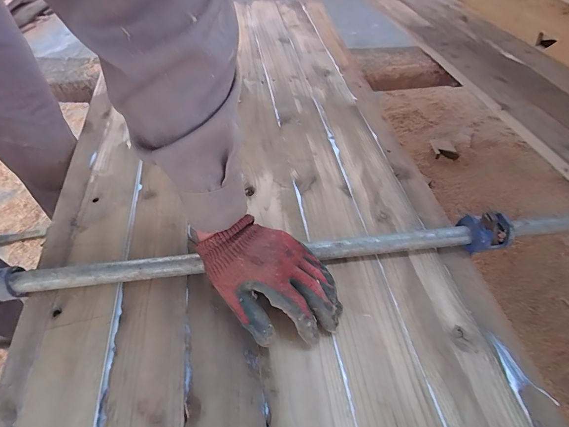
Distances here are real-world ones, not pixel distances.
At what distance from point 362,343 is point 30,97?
0.613 meters

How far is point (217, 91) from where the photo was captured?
10.76 inches

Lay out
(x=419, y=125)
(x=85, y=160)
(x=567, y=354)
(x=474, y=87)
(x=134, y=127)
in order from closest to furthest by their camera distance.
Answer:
(x=134, y=127) < (x=85, y=160) < (x=474, y=87) < (x=567, y=354) < (x=419, y=125)

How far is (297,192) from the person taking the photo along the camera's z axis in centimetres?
51.2

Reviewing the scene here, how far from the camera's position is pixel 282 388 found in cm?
33.5

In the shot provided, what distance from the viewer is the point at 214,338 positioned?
0.364 meters

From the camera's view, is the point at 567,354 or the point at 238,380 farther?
the point at 567,354

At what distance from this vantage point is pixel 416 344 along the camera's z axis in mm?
372

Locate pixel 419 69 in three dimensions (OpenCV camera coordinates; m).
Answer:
(0.340, -0.363, 0.830)

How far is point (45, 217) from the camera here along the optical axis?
1.084 metres

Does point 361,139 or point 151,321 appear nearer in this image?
point 151,321

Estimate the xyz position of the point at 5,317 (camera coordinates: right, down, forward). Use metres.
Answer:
(-0.601, 0.223, 0.676)

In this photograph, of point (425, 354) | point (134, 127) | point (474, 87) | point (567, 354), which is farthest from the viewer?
point (567, 354)

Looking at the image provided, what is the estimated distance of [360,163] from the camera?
560 mm

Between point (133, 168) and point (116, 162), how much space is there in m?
0.038

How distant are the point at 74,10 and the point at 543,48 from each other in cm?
107.8

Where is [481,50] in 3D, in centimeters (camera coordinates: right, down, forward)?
(49.1, -40.8, 82.9)

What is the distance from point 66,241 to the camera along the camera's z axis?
437mm

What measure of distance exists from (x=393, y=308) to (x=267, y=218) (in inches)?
8.24

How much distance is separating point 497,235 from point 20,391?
1.937 ft

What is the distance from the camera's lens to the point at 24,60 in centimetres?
49.6

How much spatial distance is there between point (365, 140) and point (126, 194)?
42.3 cm

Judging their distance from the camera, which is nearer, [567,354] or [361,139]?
[361,139]
